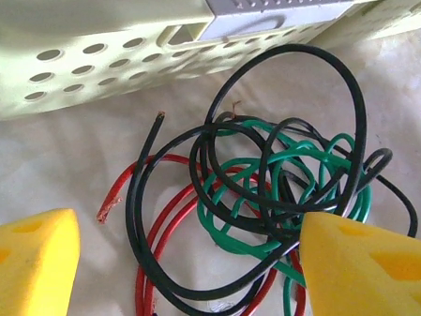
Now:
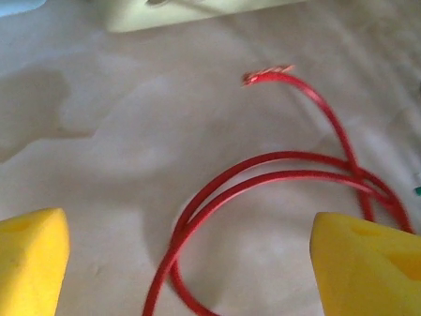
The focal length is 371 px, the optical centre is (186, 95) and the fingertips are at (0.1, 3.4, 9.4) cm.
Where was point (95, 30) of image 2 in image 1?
out of view
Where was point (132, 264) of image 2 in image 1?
out of view
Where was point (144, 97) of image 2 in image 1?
[28, 175]
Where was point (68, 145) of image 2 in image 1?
out of view
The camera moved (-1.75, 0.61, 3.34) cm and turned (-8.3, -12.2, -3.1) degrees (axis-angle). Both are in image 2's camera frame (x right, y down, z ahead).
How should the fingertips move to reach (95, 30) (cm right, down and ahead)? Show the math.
In image 1: out of view, so can't triangulate
Estimated depth ≈ 13.0 cm
Right of the camera = (x - centre x) · depth / focal length = (95 - 186) · 13.0 / 371 = -3.2 cm
Down from the camera = (y - centre y) · depth / focal length = (30 - 95) · 13.0 / 371 = -2.3 cm
Offset = (right, down, depth) - fingertips = (-3.2, -2.3, 13.0) - (0.1, 3.4, 9.4) = (-3.3, -5.7, 3.6) cm
Would the fingertips close on that exact spot? no
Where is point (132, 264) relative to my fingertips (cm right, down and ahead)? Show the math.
In image 1: out of view, so can't triangulate
Estimated depth ≈ 11.0 cm
Right of the camera = (x - centre x) · depth / focal length = (132 - 186) · 11.0 / 371 = -1.6 cm
Down from the camera = (y - centre y) · depth / focal length = (264 - 95) · 11.0 / 371 = 5.0 cm
Offset = (right, down, depth) - fingertips = (-1.6, 5.0, 11.0) - (0.1, 3.4, 9.4) = (-1.7, 1.6, 1.6) cm
Would the fingertips close on that exact spot? no
